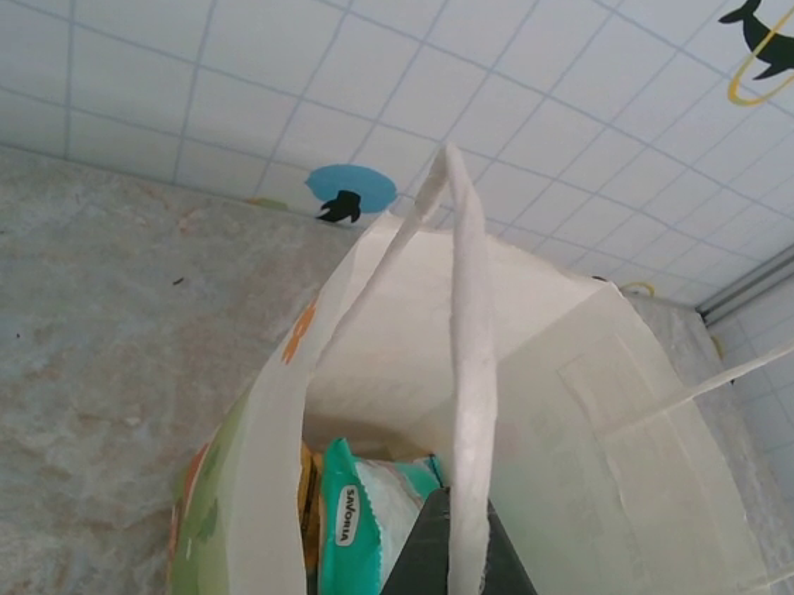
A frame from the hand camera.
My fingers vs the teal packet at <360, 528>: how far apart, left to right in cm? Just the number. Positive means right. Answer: -3.7
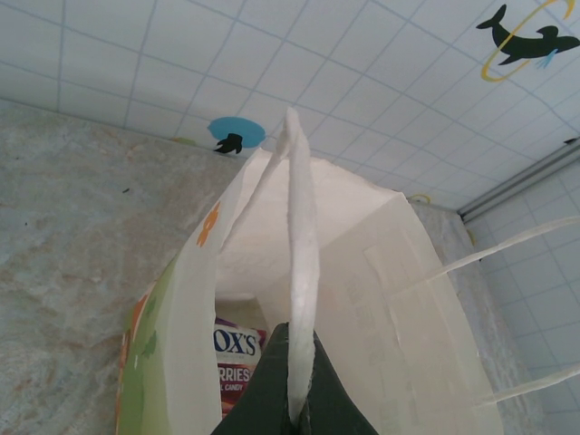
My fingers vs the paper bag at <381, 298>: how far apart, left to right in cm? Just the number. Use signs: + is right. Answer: 6.5
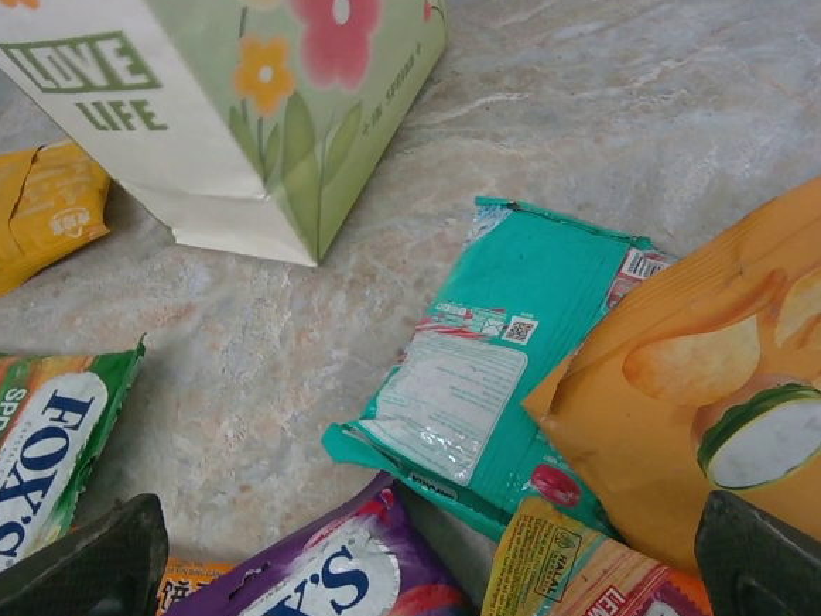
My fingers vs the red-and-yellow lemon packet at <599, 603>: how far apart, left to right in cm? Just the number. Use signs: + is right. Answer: 4.8
